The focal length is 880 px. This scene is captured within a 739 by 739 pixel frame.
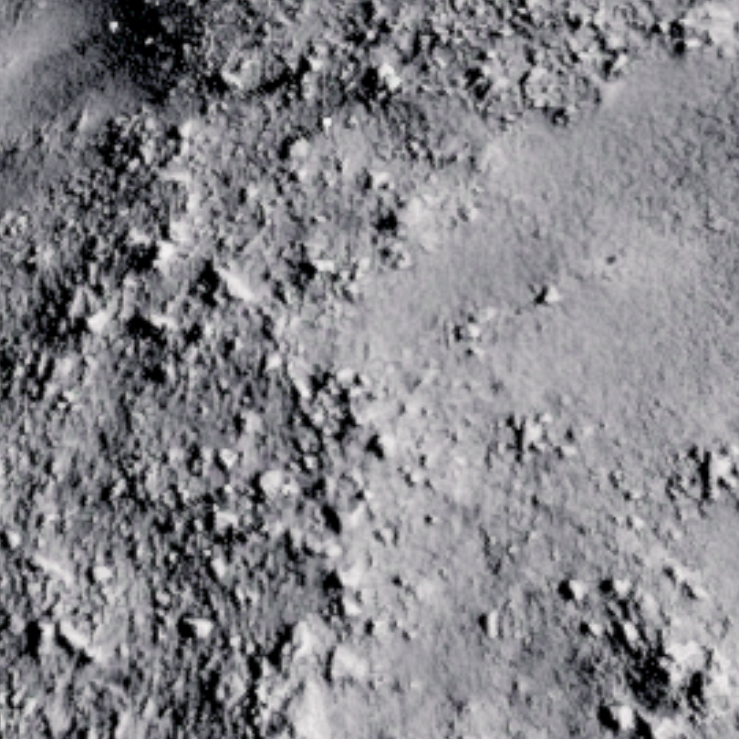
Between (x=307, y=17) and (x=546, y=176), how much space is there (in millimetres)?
1196

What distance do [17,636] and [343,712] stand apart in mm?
863

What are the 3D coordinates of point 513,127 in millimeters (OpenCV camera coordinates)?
(369, -659, 2638)

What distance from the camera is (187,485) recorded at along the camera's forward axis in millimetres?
2187

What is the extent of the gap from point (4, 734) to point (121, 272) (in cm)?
143

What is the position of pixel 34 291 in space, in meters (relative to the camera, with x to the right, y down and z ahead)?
(-1.11, -0.25, 2.76)

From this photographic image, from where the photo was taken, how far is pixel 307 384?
2.28 metres

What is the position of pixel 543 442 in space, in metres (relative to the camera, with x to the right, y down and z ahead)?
(0.37, 0.17, 2.05)

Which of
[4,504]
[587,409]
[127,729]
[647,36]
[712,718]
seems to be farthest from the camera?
[647,36]

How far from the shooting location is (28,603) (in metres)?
2.08

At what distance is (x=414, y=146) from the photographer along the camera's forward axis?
2688 mm

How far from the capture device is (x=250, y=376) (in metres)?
2.34

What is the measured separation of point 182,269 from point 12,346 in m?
0.60

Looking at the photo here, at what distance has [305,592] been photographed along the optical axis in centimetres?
195

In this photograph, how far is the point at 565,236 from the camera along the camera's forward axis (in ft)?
7.79

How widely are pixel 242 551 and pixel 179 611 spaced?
207mm

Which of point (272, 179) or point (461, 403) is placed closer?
point (461, 403)

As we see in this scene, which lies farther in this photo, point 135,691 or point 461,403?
point 461,403

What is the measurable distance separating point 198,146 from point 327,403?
119cm

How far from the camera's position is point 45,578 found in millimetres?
2114

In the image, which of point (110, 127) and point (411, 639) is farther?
point (110, 127)

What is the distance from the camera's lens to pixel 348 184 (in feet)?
8.74

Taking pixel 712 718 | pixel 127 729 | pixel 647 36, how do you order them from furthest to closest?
pixel 647 36 > pixel 127 729 > pixel 712 718
